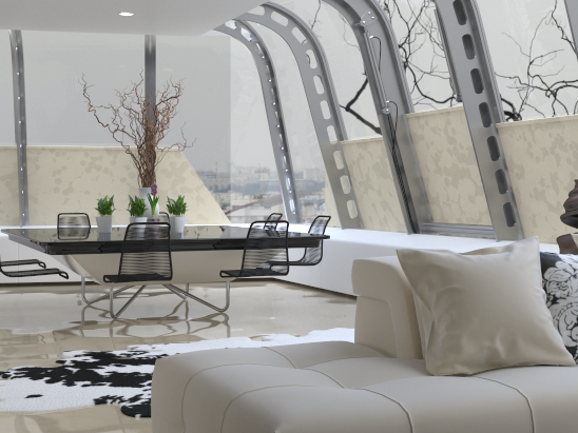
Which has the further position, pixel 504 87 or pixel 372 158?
pixel 372 158

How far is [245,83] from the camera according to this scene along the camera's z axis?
12039mm

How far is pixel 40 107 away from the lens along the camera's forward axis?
1180 centimetres

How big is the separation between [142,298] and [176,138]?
2642 mm

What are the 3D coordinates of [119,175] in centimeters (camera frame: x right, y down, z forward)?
(-214, -53, 1211)

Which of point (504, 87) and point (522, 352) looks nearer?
point (522, 352)

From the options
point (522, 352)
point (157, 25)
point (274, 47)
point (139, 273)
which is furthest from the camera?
point (274, 47)

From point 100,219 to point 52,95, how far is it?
315 centimetres

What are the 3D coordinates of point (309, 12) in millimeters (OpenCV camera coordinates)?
(224, -2215, 10093)

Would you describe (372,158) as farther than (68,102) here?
No

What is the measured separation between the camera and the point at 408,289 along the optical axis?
384cm

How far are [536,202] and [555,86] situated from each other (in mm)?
1057

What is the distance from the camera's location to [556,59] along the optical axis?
6.98 metres

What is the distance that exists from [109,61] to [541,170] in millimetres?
6221

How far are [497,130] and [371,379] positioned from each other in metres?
4.92

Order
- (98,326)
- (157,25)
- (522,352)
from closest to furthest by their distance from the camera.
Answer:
(522,352)
(98,326)
(157,25)

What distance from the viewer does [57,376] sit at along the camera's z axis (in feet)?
19.4

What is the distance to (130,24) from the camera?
390 inches

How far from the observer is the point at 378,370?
3.46 m

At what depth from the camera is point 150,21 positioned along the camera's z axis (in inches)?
382

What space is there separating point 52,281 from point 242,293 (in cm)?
255

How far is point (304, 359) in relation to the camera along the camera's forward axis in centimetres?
380

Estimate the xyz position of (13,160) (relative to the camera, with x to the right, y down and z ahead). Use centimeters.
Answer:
(-338, -69, 1187)
